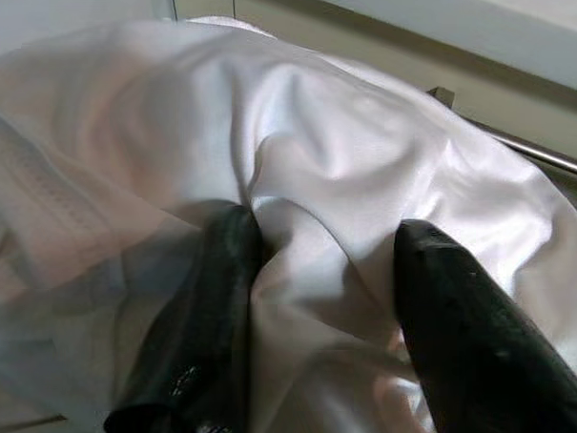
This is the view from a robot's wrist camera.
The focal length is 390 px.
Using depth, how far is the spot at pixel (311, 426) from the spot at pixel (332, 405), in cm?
about 0.5 centimetres
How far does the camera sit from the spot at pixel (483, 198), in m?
about 0.125 metres
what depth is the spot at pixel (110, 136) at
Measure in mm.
about 107 millimetres
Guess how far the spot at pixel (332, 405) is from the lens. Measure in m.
about 0.068 metres
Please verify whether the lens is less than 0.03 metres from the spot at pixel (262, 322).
no
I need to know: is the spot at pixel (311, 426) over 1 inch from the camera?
yes
